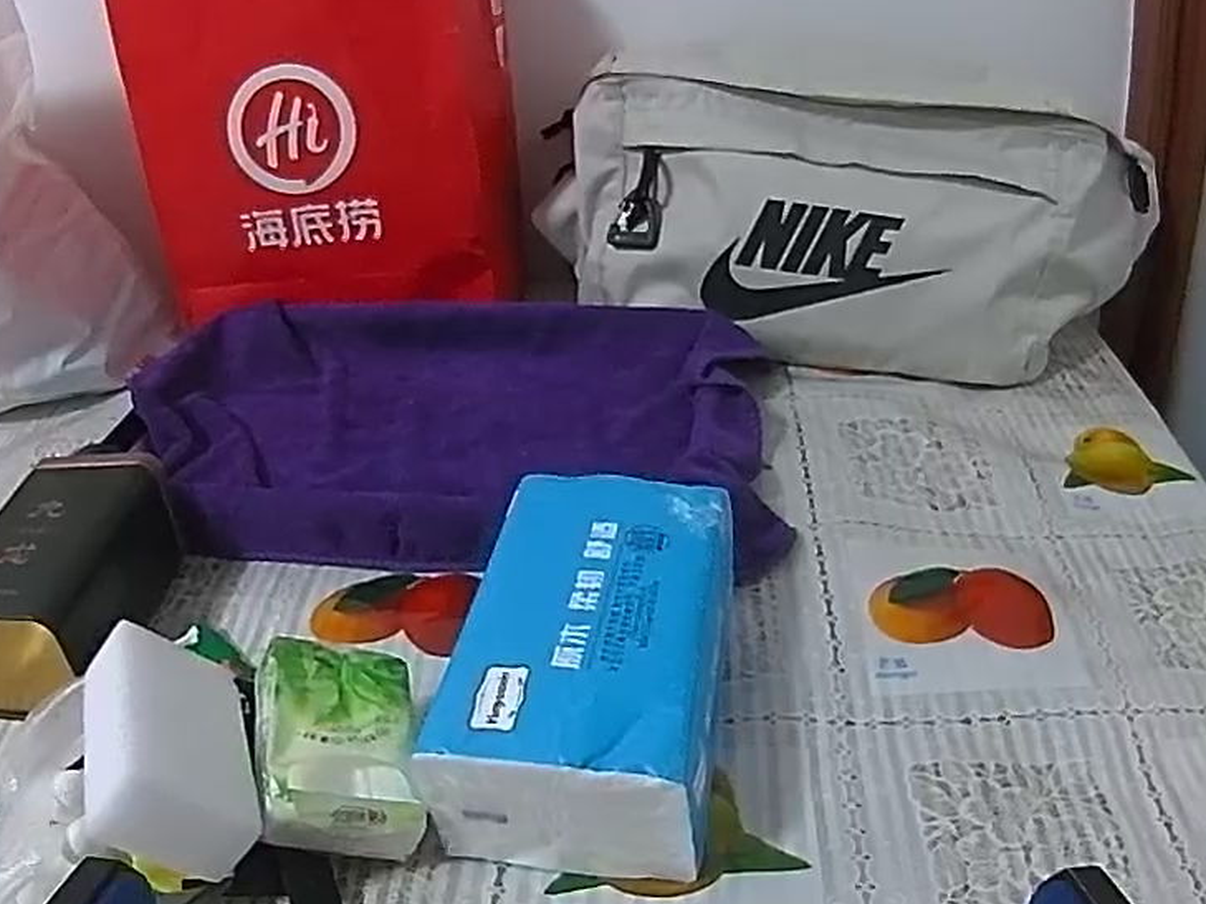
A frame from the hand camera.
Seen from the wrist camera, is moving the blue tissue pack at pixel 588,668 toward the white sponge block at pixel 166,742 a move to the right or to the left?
left
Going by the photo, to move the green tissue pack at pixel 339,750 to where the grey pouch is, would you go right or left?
right
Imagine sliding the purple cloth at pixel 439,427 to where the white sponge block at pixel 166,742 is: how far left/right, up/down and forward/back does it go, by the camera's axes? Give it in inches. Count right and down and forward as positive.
-1.9, 5.3, -10.4
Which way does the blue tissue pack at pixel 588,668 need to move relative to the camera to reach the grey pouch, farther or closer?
farther
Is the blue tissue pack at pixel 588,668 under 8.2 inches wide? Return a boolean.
True
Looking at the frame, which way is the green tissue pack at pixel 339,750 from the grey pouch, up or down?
down
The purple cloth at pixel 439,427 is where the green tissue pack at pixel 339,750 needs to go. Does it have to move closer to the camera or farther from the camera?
farther
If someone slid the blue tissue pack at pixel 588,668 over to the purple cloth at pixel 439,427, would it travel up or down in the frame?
up
